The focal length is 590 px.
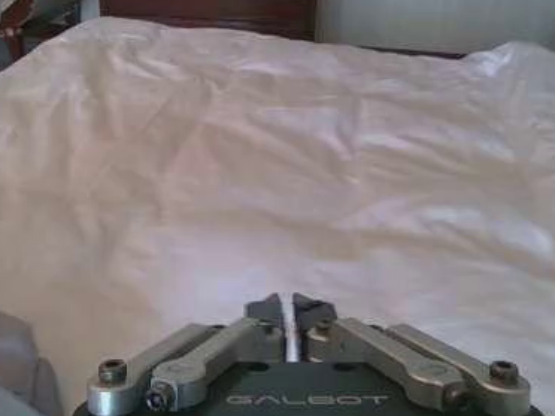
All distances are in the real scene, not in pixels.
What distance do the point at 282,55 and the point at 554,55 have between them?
620 millimetres

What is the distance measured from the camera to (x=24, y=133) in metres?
0.969

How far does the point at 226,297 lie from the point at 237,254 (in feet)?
0.245

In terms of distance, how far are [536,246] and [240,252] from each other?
376 millimetres

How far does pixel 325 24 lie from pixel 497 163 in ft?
8.715

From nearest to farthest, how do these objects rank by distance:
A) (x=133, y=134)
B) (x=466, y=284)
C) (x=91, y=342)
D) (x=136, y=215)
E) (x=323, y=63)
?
(x=91, y=342) < (x=466, y=284) < (x=136, y=215) < (x=133, y=134) < (x=323, y=63)

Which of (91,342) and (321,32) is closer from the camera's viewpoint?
(91,342)

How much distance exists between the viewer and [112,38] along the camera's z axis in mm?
1476

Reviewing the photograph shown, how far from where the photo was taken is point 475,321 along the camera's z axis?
0.626 m

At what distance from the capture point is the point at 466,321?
626mm

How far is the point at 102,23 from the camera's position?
1545 millimetres

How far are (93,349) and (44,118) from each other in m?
0.591

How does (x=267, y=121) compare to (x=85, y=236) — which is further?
(x=267, y=121)

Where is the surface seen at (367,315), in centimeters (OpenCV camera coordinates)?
(9.5, 11.3, 63.1)

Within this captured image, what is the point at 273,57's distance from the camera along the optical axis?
1.421 m

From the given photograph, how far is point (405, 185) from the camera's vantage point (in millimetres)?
875

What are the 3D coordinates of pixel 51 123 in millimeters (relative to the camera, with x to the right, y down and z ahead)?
(-400, -151, 1013)

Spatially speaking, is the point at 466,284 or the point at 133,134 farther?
the point at 133,134

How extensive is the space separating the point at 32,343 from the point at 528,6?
3410 mm

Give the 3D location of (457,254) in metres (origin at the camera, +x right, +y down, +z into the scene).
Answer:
(0.220, 0.056, 0.726)

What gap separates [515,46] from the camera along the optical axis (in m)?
1.453

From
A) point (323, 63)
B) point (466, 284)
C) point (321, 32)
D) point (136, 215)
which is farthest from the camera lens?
point (321, 32)

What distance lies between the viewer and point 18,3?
282.6 centimetres
